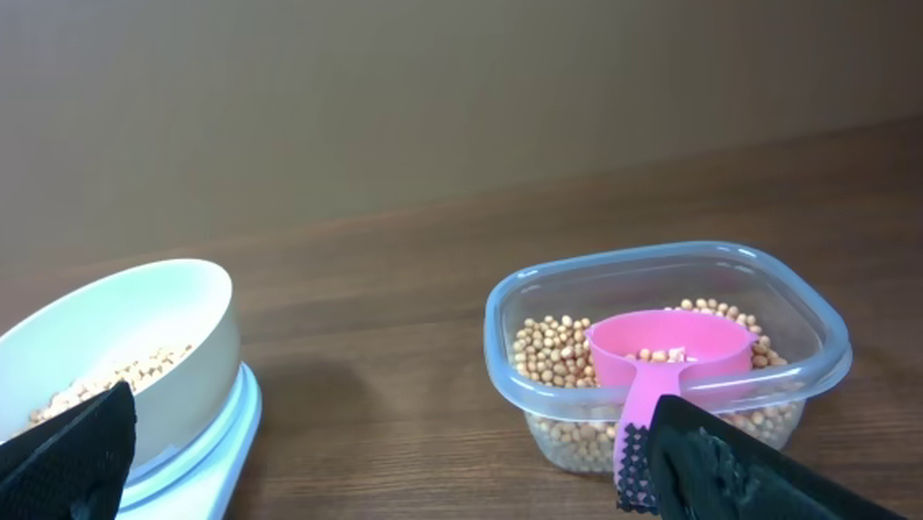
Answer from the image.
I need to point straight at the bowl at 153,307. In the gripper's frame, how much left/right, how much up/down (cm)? To center the bowl at 153,307 on the tool axis, the gripper moves 18.1 centimetres left and 15.0 centimetres down.
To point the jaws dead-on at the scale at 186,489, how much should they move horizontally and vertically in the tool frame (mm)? It's 119 millimetres left and 192 millimetres down in the gripper's frame.
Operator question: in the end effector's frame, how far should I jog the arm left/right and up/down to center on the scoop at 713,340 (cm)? Go 16.6 centimetres right and 9.9 centimetres down.
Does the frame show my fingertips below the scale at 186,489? No.
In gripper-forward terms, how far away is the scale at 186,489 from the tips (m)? Around 0.138 metres forward.
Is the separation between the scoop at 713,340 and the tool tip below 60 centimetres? yes
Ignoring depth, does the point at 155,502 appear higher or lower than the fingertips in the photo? In the photo, the point at 155,502 appears lower than the fingertips.
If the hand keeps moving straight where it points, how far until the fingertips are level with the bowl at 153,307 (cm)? 26.1 centimetres or so.
